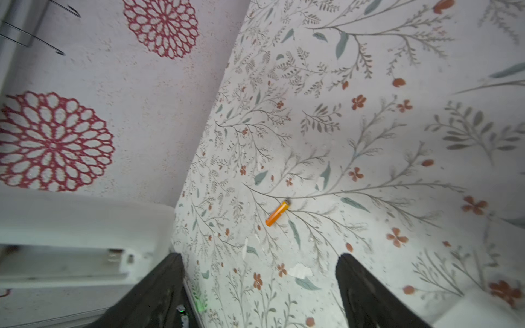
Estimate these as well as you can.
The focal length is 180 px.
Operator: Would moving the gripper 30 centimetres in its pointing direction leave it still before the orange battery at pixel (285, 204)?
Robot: No.
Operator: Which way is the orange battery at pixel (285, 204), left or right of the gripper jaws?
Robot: Right.
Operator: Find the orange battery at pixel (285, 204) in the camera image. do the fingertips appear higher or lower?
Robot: Lower.
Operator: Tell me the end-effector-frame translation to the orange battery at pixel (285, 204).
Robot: 3.5 centimetres to the right; 7.0 centimetres down; 12.7 centimetres forward.
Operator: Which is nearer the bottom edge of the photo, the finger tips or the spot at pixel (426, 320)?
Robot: The spot at pixel (426, 320).
